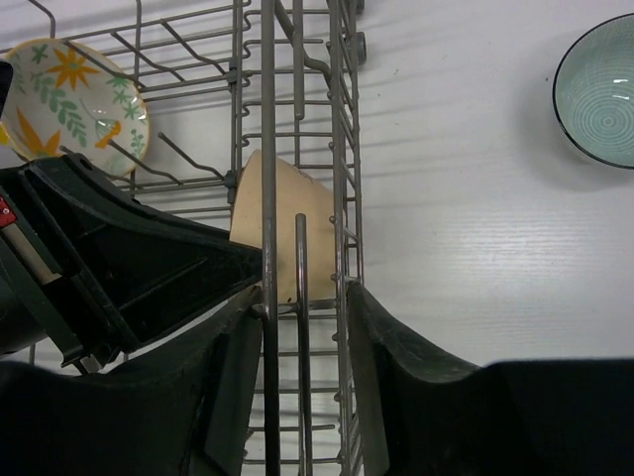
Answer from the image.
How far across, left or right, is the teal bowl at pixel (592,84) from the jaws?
22.0 cm to the right

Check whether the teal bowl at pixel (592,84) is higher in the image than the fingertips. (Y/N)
Y

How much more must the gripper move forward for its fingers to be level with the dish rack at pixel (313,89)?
27.4 cm

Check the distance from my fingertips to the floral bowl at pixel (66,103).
34.2 cm

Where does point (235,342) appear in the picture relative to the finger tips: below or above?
below

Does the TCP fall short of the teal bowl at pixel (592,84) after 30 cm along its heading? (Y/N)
N

